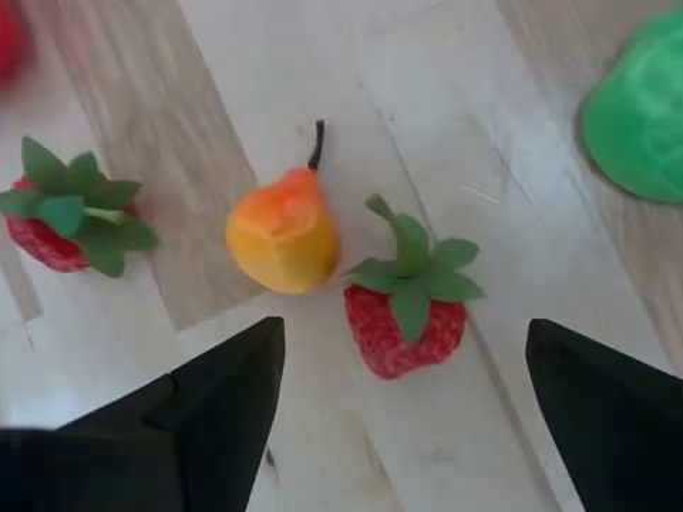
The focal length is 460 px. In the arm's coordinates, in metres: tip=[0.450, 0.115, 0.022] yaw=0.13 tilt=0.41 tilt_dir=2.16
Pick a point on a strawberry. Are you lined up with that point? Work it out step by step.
Strawberry: pixel (409, 292)
Where the gripper would land: (408, 335)
Gap right in the image ≈ 0.000 m
Gap up in the image ≈ 0.010 m
Image right, in the arm's axes = (cos(yaw), sin(yaw)) = (cos(0.13), sin(0.13)) = (0.992, 0.130)
Image up, in the arm's axes = (-sin(yaw), cos(yaw)) = (-0.130, 0.992)
Move = gap right · image right + gap up · image up = 0.000 · (0.992, 0.130) + 0.010 · (-0.130, 0.992) = (-0.001, 0.010) m
Target = tip + move = (0.450, 0.115) + (-0.001, 0.010) = (0.449, 0.125) m
Distance to move = √((-0.001)² + 0.010²) = 0.010 m
Lined up (within 0.02 m)? 0.010 < 0.02, so yes
